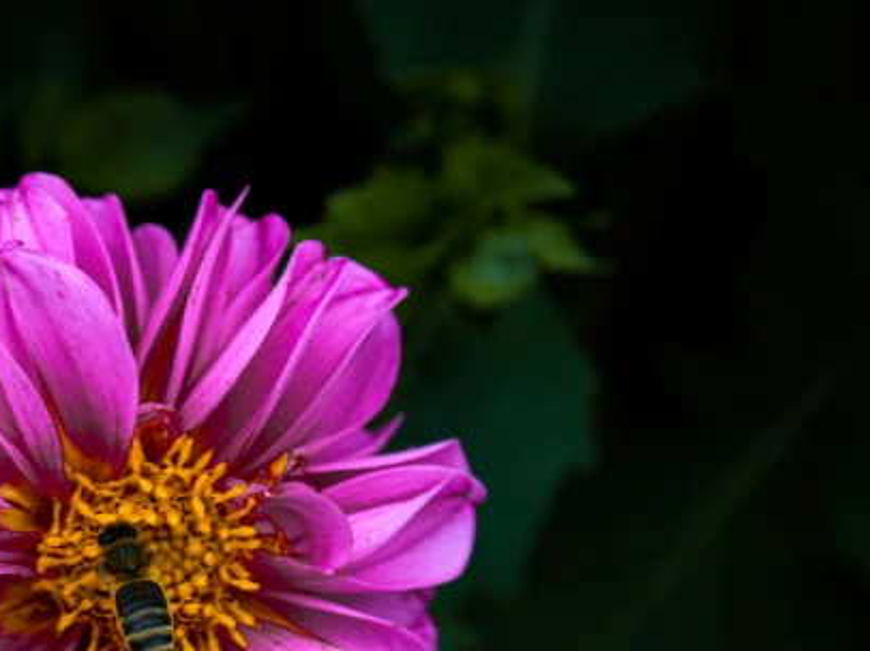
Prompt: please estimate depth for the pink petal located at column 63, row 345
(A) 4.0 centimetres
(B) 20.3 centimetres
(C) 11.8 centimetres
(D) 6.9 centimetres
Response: B

